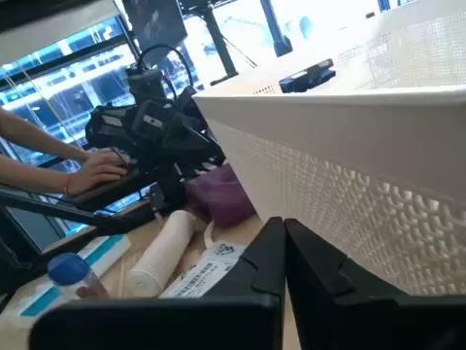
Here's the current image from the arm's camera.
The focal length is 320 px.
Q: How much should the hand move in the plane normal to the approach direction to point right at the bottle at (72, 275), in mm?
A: 250 mm left / 204 mm down
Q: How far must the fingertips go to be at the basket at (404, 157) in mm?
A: 45 mm
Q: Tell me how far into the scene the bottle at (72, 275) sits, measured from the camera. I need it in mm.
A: 403 mm
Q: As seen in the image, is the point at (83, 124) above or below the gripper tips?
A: above
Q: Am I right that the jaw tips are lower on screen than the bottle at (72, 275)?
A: no
